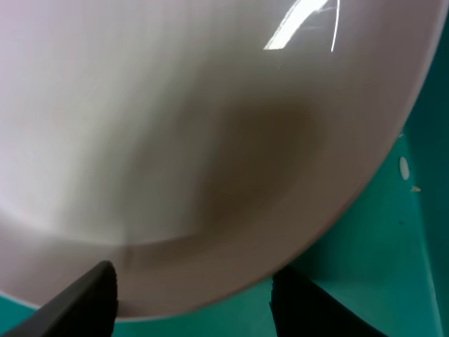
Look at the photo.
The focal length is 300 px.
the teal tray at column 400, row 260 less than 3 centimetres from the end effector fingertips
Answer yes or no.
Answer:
No.
